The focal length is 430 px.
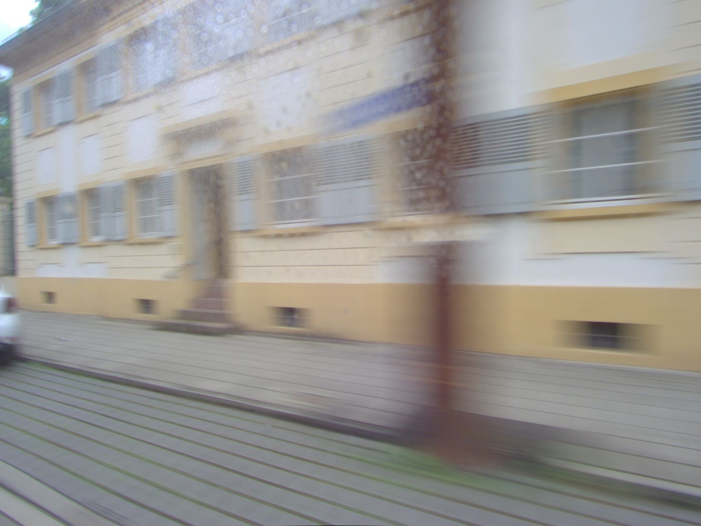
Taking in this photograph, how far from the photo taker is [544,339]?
5.75m

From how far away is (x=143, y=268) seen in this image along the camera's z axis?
32.0ft

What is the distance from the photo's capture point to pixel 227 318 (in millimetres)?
8150

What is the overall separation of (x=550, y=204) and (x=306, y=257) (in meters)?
3.84

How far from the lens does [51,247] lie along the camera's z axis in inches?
477

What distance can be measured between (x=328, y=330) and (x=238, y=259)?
236 centimetres

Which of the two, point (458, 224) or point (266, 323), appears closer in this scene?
point (458, 224)

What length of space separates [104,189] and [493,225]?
9.20 metres

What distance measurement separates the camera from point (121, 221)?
1003 cm

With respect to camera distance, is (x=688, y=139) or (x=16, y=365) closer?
(x=688, y=139)

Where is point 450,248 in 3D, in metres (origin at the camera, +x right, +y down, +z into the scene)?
(0.68, -0.09, 2.98)

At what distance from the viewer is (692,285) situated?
16.5ft

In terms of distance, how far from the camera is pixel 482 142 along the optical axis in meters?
3.14

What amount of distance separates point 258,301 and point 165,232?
9.61 feet

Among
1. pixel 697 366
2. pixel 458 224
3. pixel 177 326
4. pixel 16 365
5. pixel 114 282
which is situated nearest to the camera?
pixel 458 224

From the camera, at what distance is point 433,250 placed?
3017 millimetres

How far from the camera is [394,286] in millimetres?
6800

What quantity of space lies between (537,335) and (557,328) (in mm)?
255

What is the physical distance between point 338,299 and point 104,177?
7.46 meters

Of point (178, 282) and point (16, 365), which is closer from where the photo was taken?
point (16, 365)

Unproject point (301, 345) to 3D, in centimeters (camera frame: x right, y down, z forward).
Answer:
(-79, 126, 683)

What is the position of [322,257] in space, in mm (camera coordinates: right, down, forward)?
(-480, -91, 7324)

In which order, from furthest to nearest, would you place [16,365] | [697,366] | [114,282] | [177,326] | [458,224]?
[114,282]
[177,326]
[16,365]
[697,366]
[458,224]
